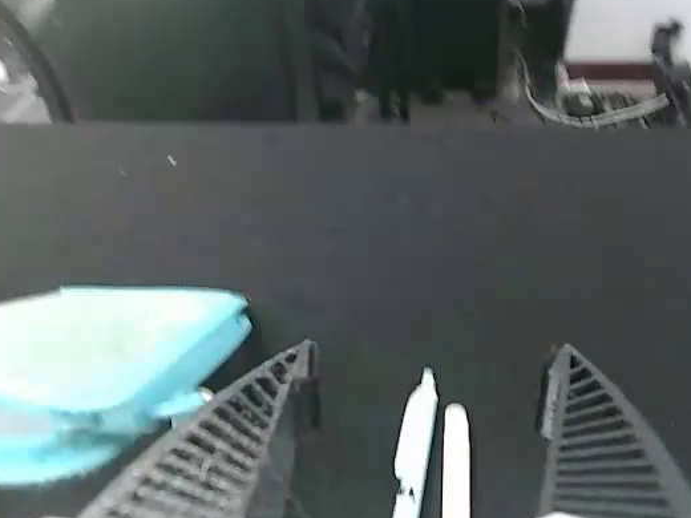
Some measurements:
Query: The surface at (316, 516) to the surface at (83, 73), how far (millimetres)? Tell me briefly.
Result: Close to 658 millimeters.
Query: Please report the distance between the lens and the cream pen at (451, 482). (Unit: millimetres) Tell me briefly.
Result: Depth: 283 millimeters.
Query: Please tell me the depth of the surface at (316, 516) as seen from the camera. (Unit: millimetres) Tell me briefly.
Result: That's 287 millimeters.
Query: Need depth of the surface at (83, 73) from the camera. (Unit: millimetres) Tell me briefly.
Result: Estimated at 751 millimeters.
